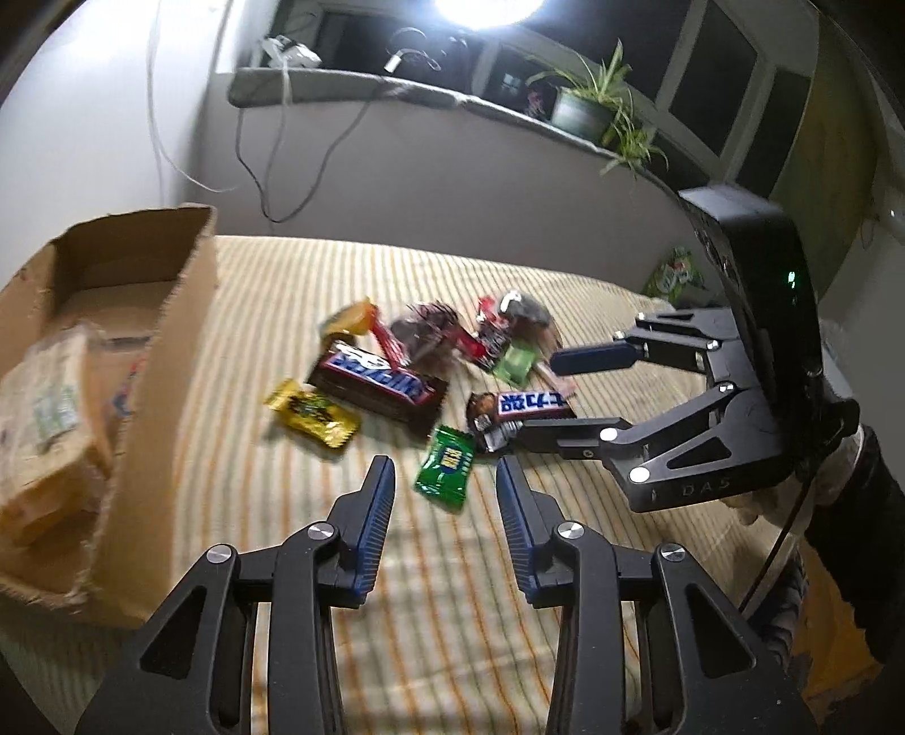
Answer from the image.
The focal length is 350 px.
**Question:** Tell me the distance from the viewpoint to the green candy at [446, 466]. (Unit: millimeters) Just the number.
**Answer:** 171

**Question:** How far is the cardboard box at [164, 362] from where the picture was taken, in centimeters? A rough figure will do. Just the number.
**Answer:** 11

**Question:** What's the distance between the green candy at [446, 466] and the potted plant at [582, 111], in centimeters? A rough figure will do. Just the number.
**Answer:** 80

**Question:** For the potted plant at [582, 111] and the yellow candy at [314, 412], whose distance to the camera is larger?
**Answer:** potted plant

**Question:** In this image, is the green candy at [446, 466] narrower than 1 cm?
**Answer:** no

